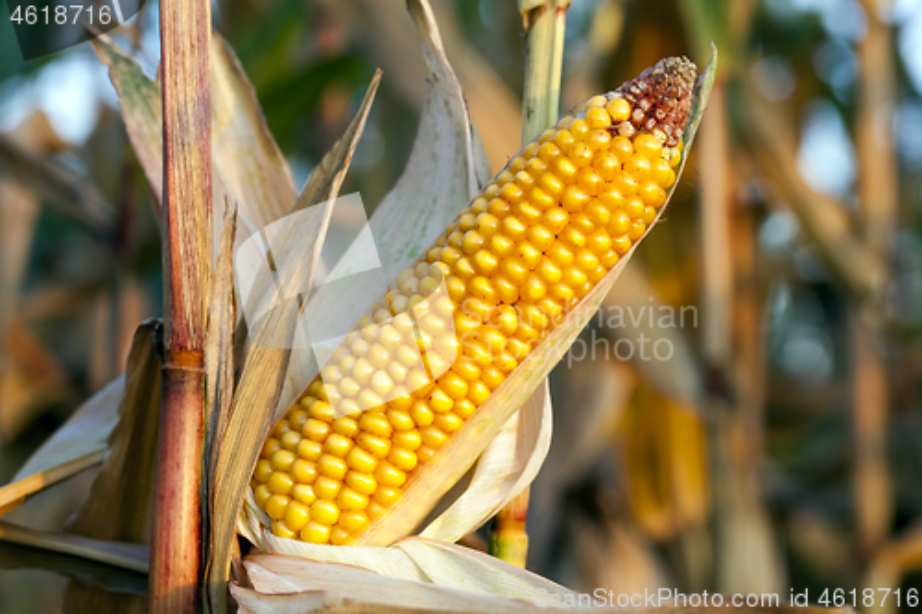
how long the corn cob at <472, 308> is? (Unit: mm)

175

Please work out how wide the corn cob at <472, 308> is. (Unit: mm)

40

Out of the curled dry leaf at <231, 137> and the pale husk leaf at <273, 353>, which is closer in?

pale husk leaf

